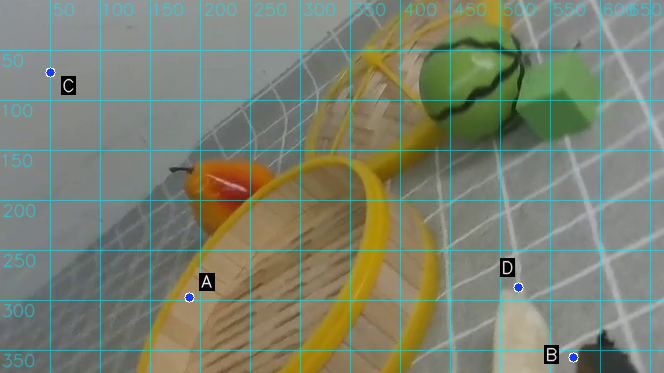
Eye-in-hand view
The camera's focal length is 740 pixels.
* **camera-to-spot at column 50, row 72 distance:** 86.6 cm
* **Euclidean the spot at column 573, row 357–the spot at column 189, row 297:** 32.1 cm
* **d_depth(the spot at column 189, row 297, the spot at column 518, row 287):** 16.6 cm
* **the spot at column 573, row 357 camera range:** 36.1 cm
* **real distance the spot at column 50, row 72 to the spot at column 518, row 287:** 64.6 cm
